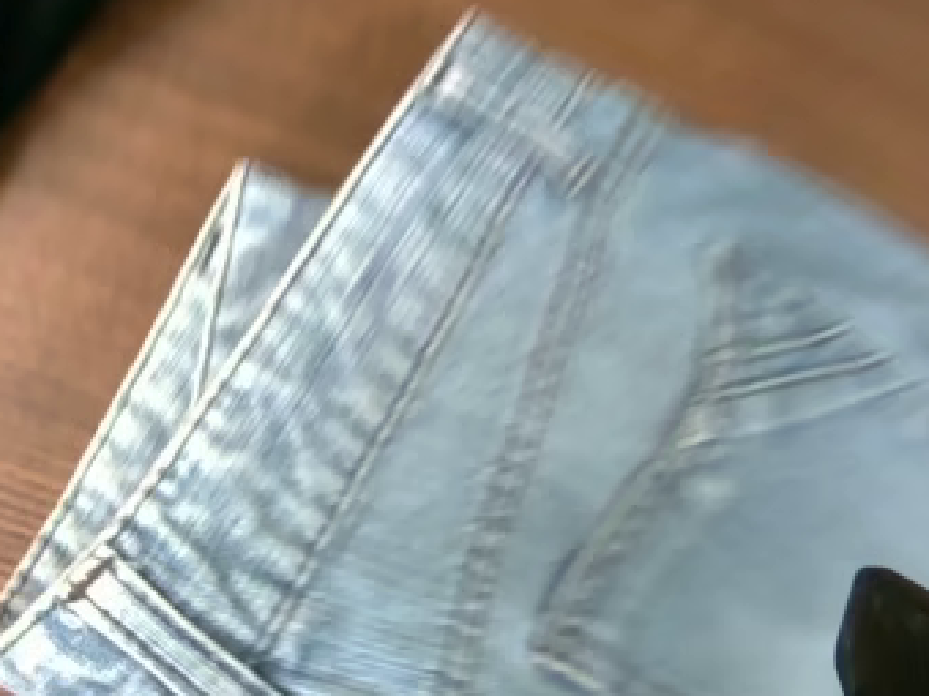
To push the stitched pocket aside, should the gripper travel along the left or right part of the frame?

right

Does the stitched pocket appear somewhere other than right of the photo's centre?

no

